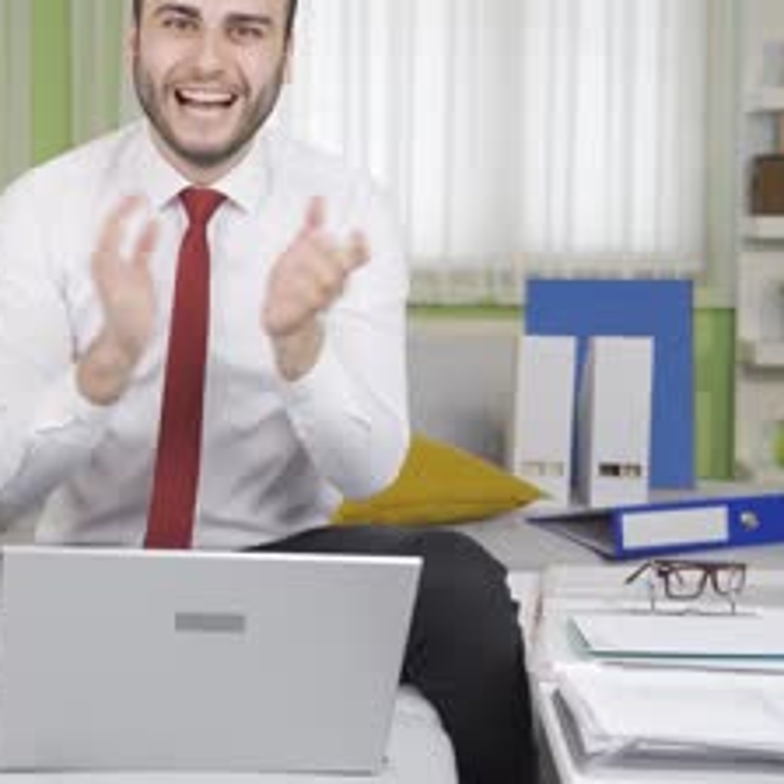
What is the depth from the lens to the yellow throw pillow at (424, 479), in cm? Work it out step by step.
Edge pixels: (346, 501), (538, 500)
Physical size across the line of sight ≈ 33.3 cm
Apparent size = √((538 - 346)² + (501 - 500)²) = 192 px
Focal length ≈ 1800 px
Depth = focal length × physical size / apparent size = 1800 × 33.3 / 192 = 312.2 cm
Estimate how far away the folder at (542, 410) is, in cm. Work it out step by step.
Edge pixels: (557, 335), (549, 505)
Physical size across the line of sight ≈ 31.0 cm
Apparent size = √((557 - 549)² + (505 - 335)²) = 170 px
Depth = focal length × physical size / apparent size = 1800 × 31.0 / 170 = 328.2 cm
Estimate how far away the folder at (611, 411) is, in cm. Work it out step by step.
Edge pixels: (618, 335), (612, 506)
Physical size across the line of sight ≈ 30.7 cm
Apparent size = √((618 - 612)² + (506 - 335)²) = 171 px
Depth = focal length × physical size / apparent size = 1800 × 30.7 / 171 = 323.2 cm
